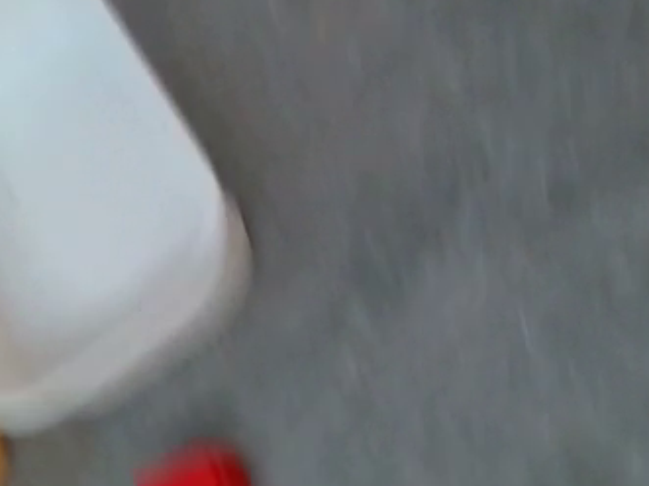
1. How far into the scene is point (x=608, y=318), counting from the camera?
13.3 in.
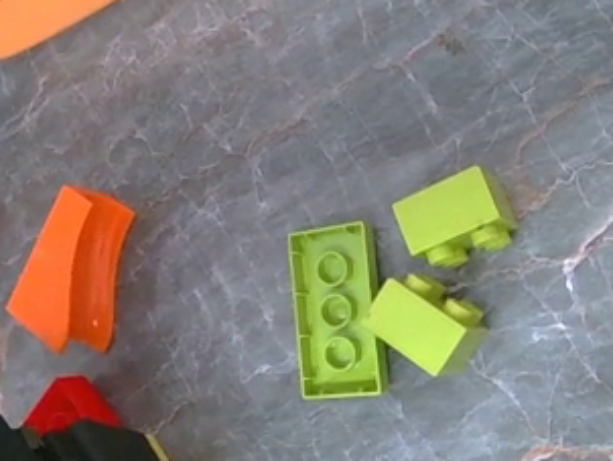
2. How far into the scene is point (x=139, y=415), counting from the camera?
13.6 in.
